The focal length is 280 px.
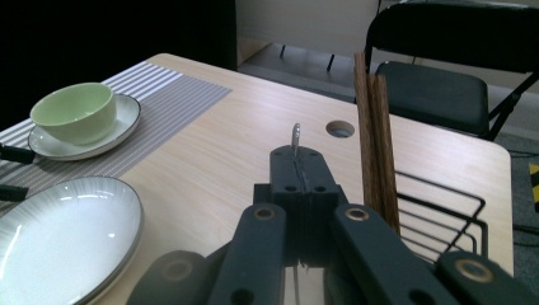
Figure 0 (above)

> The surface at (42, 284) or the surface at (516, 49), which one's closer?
surface at (42, 284)
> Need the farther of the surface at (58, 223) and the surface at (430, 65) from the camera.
surface at (430, 65)
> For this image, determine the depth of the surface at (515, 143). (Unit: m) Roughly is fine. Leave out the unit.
1.38
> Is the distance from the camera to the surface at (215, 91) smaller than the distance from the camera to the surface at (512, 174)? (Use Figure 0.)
yep
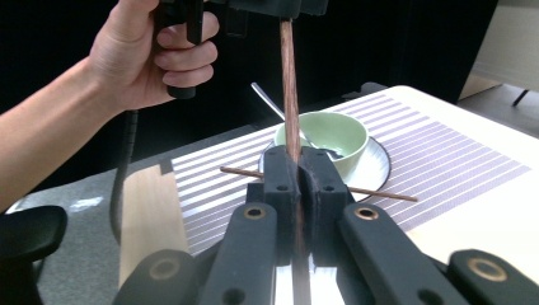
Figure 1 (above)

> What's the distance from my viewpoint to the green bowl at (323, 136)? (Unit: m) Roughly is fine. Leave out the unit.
0.42
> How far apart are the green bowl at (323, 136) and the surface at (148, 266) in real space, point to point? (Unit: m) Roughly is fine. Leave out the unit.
0.38
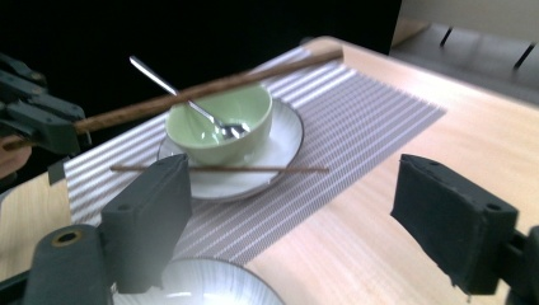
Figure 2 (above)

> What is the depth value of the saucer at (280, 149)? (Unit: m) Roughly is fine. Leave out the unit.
0.34
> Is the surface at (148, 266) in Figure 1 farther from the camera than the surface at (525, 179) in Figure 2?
nope
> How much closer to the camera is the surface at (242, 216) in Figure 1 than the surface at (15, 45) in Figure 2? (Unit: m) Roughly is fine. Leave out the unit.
0.84
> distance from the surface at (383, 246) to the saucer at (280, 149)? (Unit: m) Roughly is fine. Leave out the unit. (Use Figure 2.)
0.16
